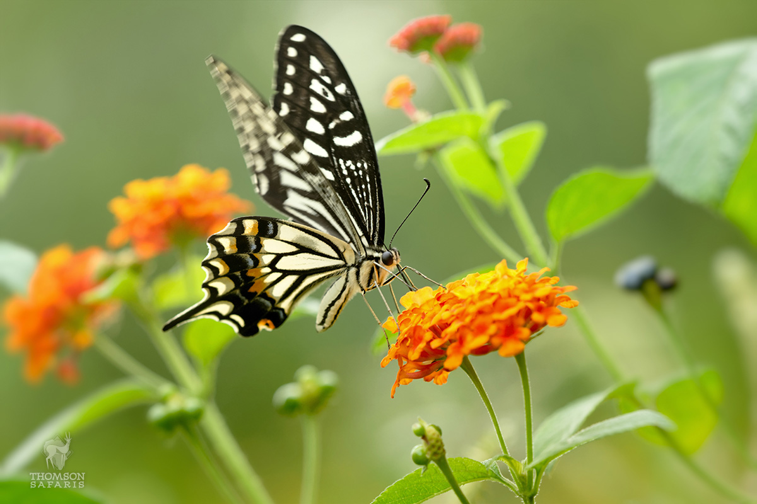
[request] Let me know the length of the yellow and orange florets @ (472, 319).
a) 4.2 cm
b) 2.9 cm
[reply] a
[request] Work out how long the green stem @ (527, 412) is. Measure in centimeters.
[reply] 2.9 cm.
